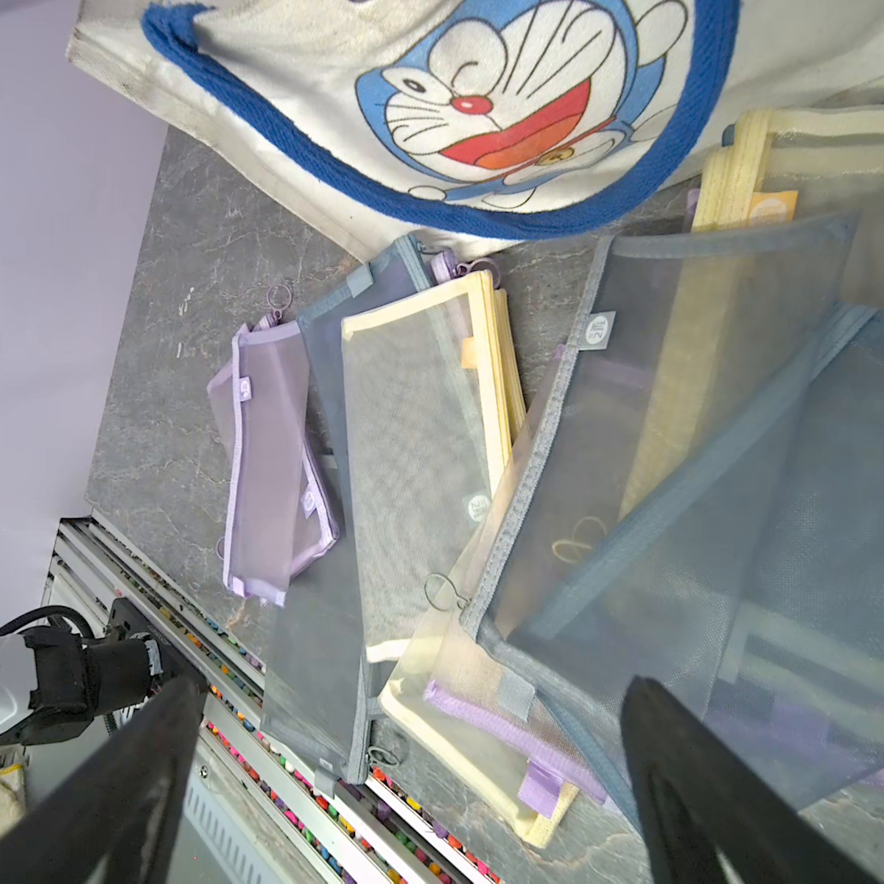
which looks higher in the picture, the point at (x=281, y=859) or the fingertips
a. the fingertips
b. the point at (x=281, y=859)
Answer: a.
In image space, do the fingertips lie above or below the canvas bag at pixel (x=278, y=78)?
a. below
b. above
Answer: a.
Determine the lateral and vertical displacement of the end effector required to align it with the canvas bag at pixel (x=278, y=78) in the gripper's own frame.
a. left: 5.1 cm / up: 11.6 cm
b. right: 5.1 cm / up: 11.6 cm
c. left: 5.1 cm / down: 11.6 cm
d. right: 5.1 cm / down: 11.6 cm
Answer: a.
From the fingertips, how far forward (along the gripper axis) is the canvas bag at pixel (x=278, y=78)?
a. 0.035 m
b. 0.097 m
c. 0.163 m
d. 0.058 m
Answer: c.
